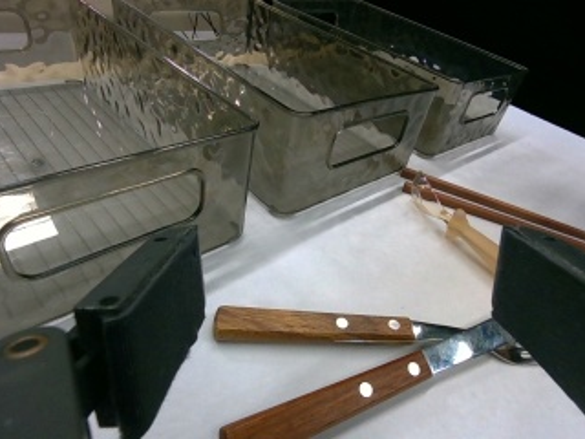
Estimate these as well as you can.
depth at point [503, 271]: 92 mm
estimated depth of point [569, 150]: 454 mm
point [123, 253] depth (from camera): 189 mm
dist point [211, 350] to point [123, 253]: 61 mm
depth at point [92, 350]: 61 mm
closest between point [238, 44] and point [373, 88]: Point [373, 88]
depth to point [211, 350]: 187 mm
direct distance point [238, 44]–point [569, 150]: 415 mm
